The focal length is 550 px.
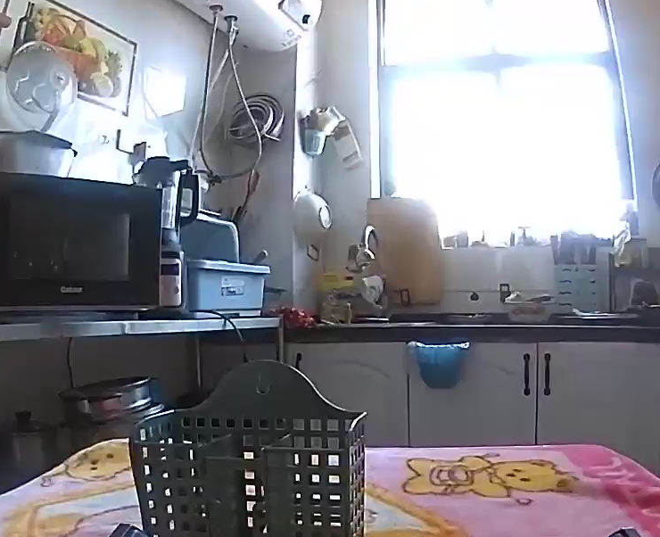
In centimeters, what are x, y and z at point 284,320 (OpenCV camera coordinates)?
(-15.4, 17.6, 186.9)

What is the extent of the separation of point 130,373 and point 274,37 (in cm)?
145.7

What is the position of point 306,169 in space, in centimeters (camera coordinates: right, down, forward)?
(-10.5, -43.5, 236.3)

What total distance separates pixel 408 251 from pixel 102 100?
53.56 inches

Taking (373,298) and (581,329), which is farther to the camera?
(373,298)

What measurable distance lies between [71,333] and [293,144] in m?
1.450

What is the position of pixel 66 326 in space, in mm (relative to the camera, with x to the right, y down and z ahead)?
(-524, 94, 995)

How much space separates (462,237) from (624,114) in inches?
36.53

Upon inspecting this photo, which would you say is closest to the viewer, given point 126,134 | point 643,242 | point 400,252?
point 126,134

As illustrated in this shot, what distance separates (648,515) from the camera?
42.7 centimetres

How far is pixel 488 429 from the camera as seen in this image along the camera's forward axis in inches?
63.09

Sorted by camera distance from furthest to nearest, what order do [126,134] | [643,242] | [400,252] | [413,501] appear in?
[400,252] → [643,242] → [126,134] → [413,501]

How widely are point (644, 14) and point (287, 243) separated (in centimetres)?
196.8

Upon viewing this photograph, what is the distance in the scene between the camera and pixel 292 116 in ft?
7.474

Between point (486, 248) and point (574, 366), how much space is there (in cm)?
81.9

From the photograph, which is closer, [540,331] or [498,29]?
[540,331]

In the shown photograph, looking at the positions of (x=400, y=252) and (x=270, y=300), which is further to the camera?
(x=400, y=252)

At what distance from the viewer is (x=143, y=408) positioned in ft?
3.918

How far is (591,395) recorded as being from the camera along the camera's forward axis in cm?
149.1

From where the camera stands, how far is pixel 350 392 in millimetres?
1792

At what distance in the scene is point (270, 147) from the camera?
2.275m

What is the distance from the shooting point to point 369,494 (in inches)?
22.43

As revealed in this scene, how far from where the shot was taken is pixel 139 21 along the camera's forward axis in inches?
70.22
